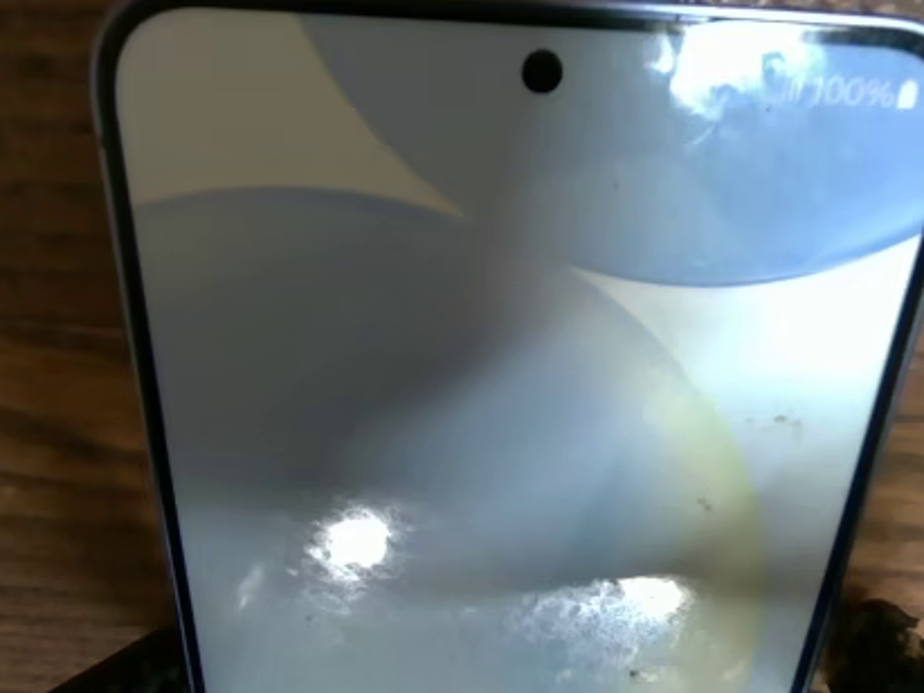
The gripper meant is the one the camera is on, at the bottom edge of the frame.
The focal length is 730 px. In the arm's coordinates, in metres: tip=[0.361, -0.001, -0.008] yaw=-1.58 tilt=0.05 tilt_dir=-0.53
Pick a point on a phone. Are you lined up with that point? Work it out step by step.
Phone: pixel (520, 426)
Spot straight below the gripper: (493, 665)
Error right in the picture ≈ 0.003 m
Error up in the picture ≈ 0.037 m
Picture right, in the arm's axes = (cos(yaw), sin(yaw)) = (cos(-1.58), sin(-1.58)) = (-0.009, -1.000)
Picture up, in the arm's axes = (-sin(yaw), cos(yaw)) = (1.000, -0.009)
Move = error right × picture right + error up × picture up = 0.003 × (-0.009, -1.000) + 0.037 × (1.000, -0.009) = (0.037, -0.003) m
Target = tip + move = (0.361, -0.001) + (0.037, -0.003) = (0.398, -0.004) m
Length of the move = √(0.037² + (-0.003)²) = 0.037 m
Lined up (within 0.02 m)? 0.037 ≥ 0.02, so no
